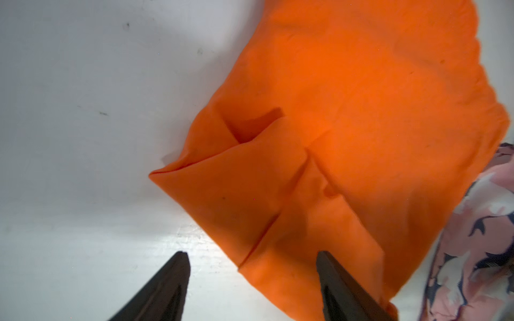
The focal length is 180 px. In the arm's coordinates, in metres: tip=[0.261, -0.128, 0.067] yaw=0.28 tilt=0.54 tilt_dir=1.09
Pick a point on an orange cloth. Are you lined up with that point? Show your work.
Orange cloth: pixel (347, 133)
Going straight down, the gripper lands at: (234, 227)
Gap right in the picture: about 0.104 m
Gap up in the picture: about 0.064 m
Picture right, in the arm's axes = (cos(yaw), sin(yaw)) = (cos(0.28), sin(0.28)) = (0.961, 0.276)
Picture up, in the arm's axes = (-sin(yaw), cos(yaw)) = (-0.276, 0.961)
Move = gap right * picture right + gap up * picture up = 0.104 * (0.961, 0.276) + 0.064 * (-0.276, 0.961) = (0.082, 0.090) m
Target = tip + move = (0.261, -0.128) + (0.082, 0.090) = (0.343, -0.038) m
Length of the move = sqrt(0.082^2 + 0.090^2) = 0.122 m
Lined up (within 0.02 m)? 0.122 >= 0.02, so no
